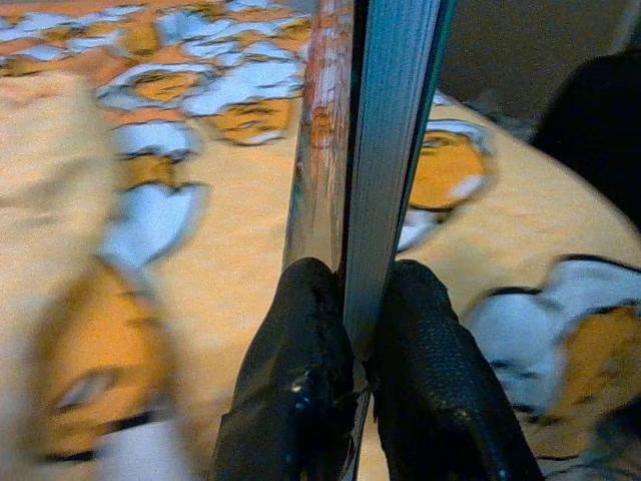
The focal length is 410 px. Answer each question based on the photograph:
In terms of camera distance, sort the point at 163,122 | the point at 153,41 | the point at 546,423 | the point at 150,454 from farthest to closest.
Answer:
the point at 153,41
the point at 163,122
the point at 546,423
the point at 150,454

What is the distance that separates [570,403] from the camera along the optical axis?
1.040 feet

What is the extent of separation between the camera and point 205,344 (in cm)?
27.0

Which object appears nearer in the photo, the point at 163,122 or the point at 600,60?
the point at 163,122

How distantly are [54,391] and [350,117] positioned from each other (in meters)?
0.25

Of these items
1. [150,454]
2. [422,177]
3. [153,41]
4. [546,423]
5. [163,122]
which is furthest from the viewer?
[153,41]

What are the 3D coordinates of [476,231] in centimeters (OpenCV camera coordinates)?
(13.3, -0.4, 34.2)

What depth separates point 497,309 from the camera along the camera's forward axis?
0.30 m

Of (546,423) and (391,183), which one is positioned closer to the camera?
(391,183)

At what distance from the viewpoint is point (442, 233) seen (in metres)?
0.34

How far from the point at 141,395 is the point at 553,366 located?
0.29m

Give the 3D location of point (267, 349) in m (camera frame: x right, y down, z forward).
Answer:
(-0.008, 0.018, 0.066)

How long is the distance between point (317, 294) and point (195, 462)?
0.676ft

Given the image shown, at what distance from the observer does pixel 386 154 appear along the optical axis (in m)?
0.06

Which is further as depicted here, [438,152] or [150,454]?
[438,152]

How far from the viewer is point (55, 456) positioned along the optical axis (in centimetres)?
21.4

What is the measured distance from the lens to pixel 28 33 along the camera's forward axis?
91.1 cm

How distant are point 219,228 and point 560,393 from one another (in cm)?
30.3

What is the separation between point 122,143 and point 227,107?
0.14 m

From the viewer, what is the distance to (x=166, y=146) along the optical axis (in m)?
0.46

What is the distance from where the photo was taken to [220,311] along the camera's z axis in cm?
28.7

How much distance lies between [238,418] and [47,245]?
28.1cm

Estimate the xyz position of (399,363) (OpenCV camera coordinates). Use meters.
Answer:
(0.013, 0.021, 0.067)
